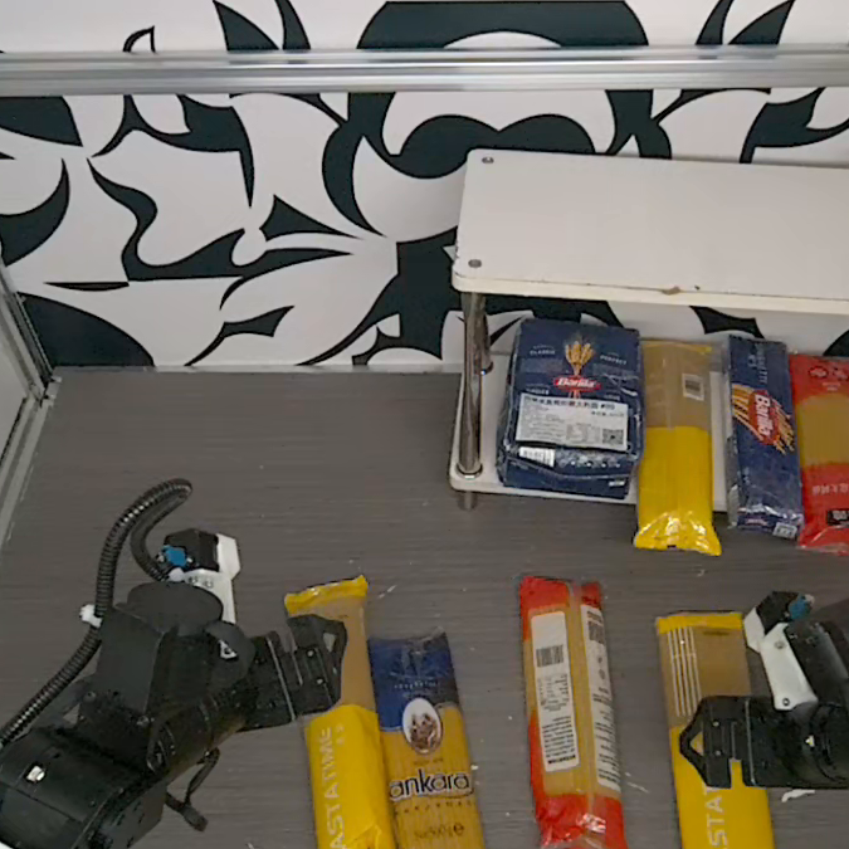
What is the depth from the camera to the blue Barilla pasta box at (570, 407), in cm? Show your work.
Edges: (501, 403), (640, 411)
True size ≈ 14.6 cm
Size in pixels = √((640 - 501)² + (411 - 403)²) = 139 px
Focal length ≈ 950 px
Distance = focal length · true size / size in pixels = 950 · 14.6 / 139 = 99.8 cm
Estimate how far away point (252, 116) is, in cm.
101.0
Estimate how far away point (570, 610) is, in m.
0.972
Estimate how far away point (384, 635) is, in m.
0.985
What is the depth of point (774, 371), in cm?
110.3
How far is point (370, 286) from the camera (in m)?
1.173
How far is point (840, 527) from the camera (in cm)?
95.7
